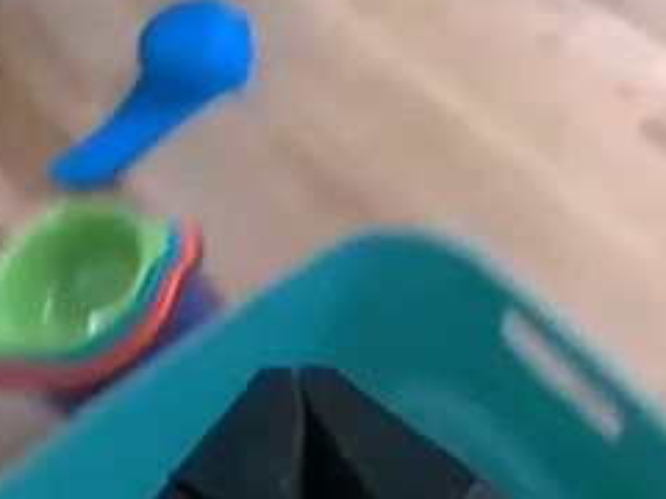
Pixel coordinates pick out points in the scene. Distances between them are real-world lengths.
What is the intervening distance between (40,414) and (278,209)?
0.464 feet

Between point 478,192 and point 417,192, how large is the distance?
26 millimetres

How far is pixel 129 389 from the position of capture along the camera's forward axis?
28.0 cm

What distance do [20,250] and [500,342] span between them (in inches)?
7.39

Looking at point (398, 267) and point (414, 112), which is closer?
point (398, 267)

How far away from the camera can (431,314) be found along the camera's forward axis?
1.012 ft

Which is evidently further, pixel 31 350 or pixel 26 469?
pixel 31 350

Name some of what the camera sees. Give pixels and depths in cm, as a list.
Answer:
- basket (425, 386): 33.4 cm

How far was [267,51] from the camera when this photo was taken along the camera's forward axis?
1.593 feet

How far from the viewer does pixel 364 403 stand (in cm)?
9.5

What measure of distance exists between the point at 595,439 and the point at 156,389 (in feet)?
0.44

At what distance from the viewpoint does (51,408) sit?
0.38 meters

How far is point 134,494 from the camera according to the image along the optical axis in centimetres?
29.8

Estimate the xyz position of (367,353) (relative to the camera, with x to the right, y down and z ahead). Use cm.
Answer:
(1.1, 3.7, 32.4)

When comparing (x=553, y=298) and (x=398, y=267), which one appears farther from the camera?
(x=553, y=298)

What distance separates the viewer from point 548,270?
1.200 feet

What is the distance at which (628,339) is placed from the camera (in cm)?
34.1

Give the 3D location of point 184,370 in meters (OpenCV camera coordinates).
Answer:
(-0.049, 0.039, 0.288)
